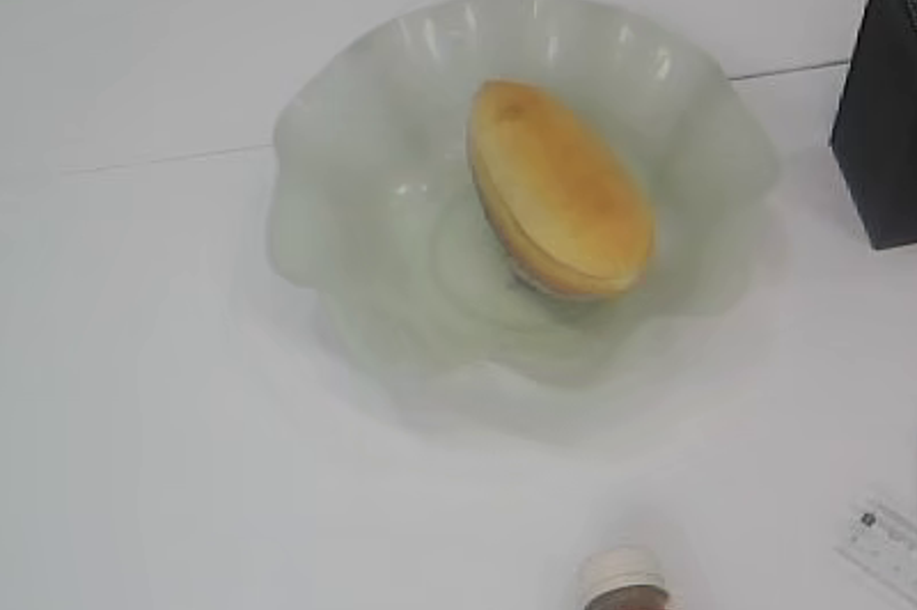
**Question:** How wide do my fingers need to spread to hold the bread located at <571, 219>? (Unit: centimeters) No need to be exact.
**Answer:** 6 cm, roughly.

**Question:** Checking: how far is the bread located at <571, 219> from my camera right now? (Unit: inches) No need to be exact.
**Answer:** Depth: 18 in.

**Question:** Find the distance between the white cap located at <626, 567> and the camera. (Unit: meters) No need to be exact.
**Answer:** I'd say 0.42 m.

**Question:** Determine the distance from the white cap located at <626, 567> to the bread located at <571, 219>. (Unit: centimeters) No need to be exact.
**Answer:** Estimated: 15 cm.

